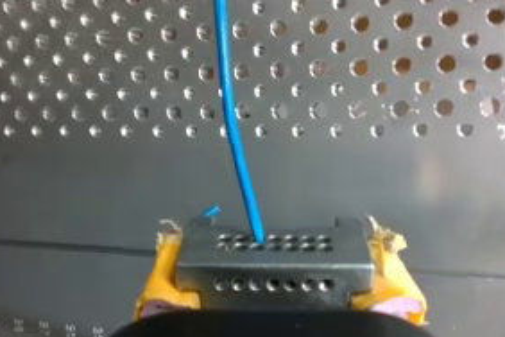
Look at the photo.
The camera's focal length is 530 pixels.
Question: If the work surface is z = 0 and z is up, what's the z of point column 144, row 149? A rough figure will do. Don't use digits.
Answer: zero millimetres

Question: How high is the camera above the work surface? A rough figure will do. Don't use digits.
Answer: two hundred seventy-one millimetres

